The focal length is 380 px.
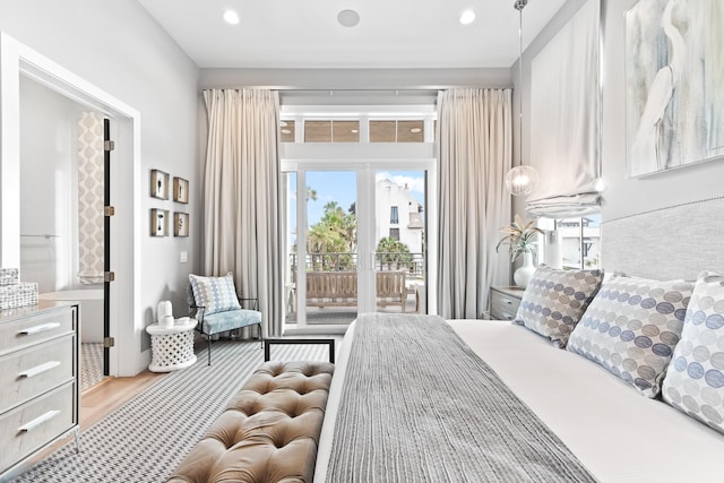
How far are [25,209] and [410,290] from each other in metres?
3.70

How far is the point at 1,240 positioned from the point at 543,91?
4059mm

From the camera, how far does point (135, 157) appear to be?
3076 millimetres

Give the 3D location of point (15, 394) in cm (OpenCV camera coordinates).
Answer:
(-149, 66, 161)

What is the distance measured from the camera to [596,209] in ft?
8.86

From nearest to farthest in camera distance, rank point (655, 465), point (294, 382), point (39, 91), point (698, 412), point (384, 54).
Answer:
point (655, 465)
point (698, 412)
point (294, 382)
point (39, 91)
point (384, 54)

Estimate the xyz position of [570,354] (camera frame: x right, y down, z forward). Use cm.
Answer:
(99, 54, 178)

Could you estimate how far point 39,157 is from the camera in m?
3.20

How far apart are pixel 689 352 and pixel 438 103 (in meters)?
3.55

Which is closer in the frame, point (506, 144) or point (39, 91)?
point (39, 91)

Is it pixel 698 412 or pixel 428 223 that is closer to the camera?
pixel 698 412

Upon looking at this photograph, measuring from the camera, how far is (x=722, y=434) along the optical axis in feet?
3.50

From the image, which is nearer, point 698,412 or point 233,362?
point 698,412

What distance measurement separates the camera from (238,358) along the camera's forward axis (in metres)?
3.57

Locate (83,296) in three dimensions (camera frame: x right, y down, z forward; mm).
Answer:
(-2636, 524, 3555)

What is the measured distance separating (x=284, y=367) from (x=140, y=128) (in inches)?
96.3

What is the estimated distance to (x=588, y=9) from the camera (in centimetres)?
271

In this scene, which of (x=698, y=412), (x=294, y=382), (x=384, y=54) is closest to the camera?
(x=698, y=412)

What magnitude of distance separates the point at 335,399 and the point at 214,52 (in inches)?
154

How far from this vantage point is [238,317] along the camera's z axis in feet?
12.0

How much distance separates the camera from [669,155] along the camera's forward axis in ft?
6.44

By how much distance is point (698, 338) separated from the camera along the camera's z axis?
120 cm

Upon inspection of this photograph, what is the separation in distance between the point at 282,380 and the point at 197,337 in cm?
268
